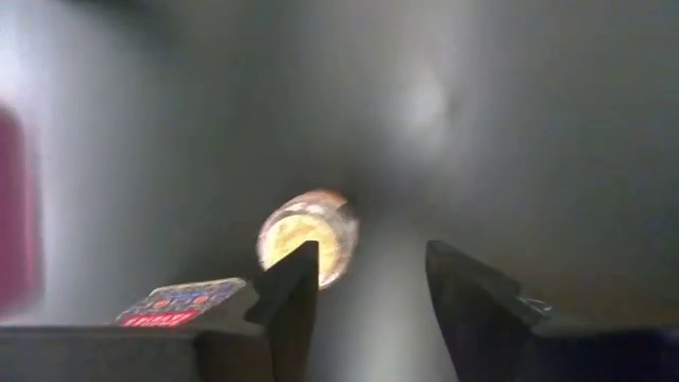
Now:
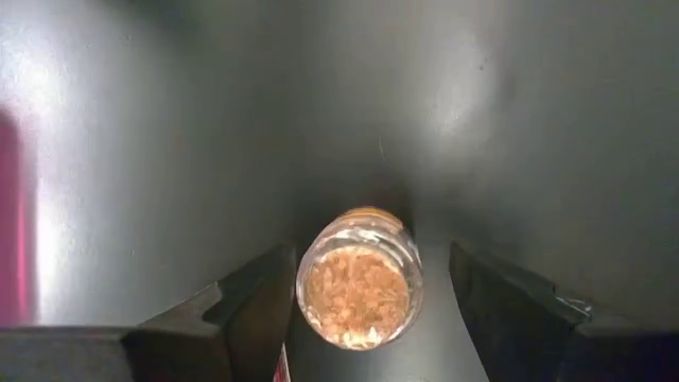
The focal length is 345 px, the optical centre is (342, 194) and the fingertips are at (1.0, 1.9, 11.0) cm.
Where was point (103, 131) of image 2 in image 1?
[96, 130]
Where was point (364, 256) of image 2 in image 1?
[308, 222]
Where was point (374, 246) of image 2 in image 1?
[316, 216]
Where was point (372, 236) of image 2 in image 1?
[318, 210]
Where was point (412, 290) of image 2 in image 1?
[342, 246]
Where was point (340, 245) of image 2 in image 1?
[290, 214]
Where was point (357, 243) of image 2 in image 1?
[303, 214]
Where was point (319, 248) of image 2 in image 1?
[276, 217]
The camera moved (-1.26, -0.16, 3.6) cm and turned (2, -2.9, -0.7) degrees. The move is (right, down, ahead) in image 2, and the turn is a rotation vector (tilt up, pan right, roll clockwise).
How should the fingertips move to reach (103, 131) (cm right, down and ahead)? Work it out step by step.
Same point in image 1: (96, 130)
Lens distortion: small
Without the rotation = (96, 130) rotated by (-2, 2.9, 0.7) degrees = (123, 142)
Parallax in x = 123 - 103 = 20 px
Pixels from centre = 123 - 342 = -219 px
Depth = (focal length · move right - pixels from centre · move ahead) / parallax = (345 · (-1.26) - (-219) · 3.6) / 20 = (-434.7 - (-788.4)) / 20 = 353.7 / 20 = 17.7 cm
Right of the camera ≈ -12.5 cm
Down from the camera ≈ -3.3 cm
From the fingertips = (right, down, depth) - fingertips = (-12.5, -3.3, 17.7) - (1.0, 1.9, 11.0) = (-13.5, -5.2, 6.7) cm
Would closing now pinch that exact spot? no
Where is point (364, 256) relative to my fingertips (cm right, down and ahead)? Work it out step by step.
Same point in image 1: (308, 222)
Lens distortion: small
Without the rotation = (308, 222) rotated by (-2, 2.9, 0.7) degrees = (325, 234)
Parallax in x = 325 - 364 = -39 px
Pixels from centre = 325 - 342 = -17 px
Depth = (focal length · move right - pixels from centre · move ahead) / parallax = (345 · (-1.26) - (-17) · 3.6) / (-39) = (-434.7 - (-61.2)) / (-39) = -373.5 / (-39) = 9.6 cm
Right of the camera = (x - centre x) · depth / focal length = (364 - 342) · 9.6 / 345 = 0.6 cm
Down from the camera = (y - centre y) · depth / focal length = (256 - 194) · 9.6 / 345 = 1.7 cm
From the fingertips = (right, down, depth) - fingertips = (0.6, 1.7, 9.6) - (1.0, 1.9, 11.0) = (-0.4, -0.2, -1.4) cm
Would closing now pinch that exact spot? yes
